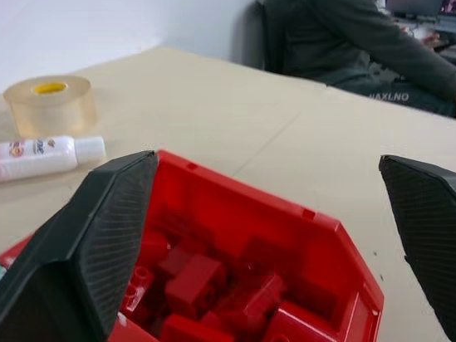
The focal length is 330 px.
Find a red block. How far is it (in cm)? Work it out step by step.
Location: (193, 291)
Edges: (172, 312), (219, 263)
Span in pixels = sqrt((219 - 172)**2 + (312 - 263)**2) = 68 px
Real span ~ 4.1 cm
Distance = focal length * real span / span in pixels = 330 * 4.1 / 68 = 19.9 cm
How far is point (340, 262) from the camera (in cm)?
20.7
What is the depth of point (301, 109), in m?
0.560
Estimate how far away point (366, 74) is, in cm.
97.4
